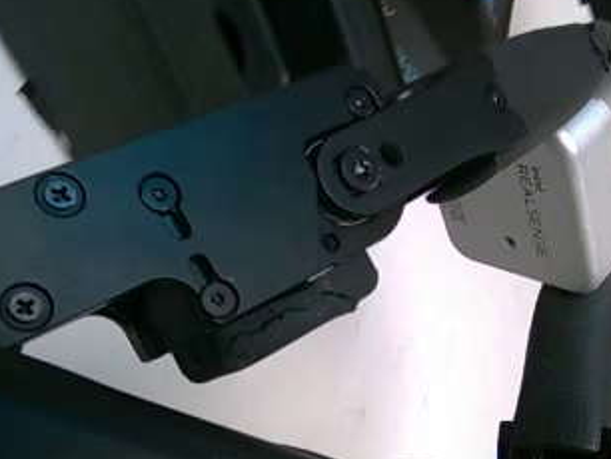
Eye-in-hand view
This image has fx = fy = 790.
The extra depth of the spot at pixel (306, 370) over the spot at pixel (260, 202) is 0.176m.
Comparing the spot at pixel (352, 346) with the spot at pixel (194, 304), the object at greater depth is the spot at pixel (352, 346).
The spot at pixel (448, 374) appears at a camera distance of 0.361m.
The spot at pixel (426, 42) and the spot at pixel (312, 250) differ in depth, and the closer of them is the spot at pixel (312, 250).
